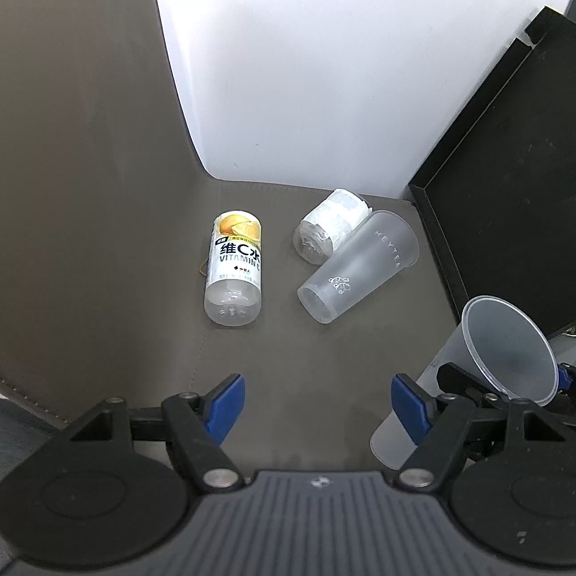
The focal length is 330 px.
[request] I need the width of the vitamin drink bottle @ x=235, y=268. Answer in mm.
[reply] 53 millimetres
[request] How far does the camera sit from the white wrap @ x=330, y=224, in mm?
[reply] 354 millimetres
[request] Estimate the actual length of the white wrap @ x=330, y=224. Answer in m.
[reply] 0.099 metres
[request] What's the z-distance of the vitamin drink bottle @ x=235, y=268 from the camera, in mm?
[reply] 298 millimetres
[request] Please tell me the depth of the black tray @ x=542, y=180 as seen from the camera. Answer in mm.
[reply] 302 millimetres
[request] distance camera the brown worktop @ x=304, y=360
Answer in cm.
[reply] 30.6 centimetres
